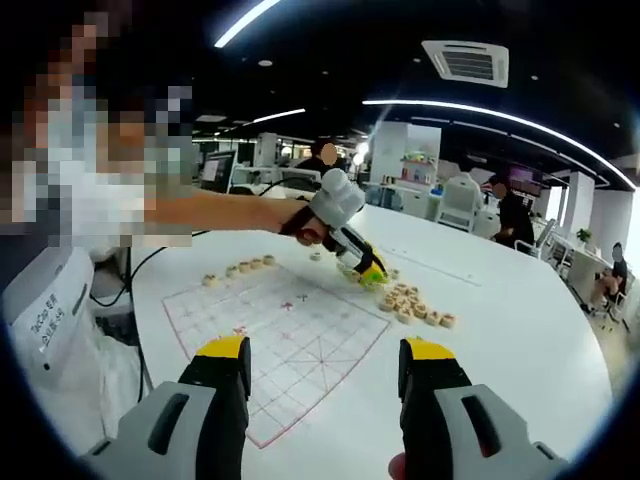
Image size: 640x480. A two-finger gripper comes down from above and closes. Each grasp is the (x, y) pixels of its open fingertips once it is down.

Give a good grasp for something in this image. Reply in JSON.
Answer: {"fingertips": [[378, 295], [425, 302]]}

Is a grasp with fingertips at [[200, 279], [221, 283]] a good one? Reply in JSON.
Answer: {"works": true}

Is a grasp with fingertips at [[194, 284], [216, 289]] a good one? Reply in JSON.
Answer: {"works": false, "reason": "misses"}

